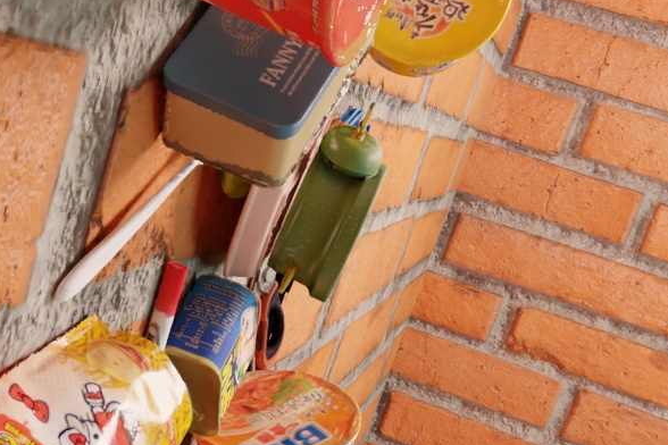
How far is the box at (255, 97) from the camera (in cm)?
62.6
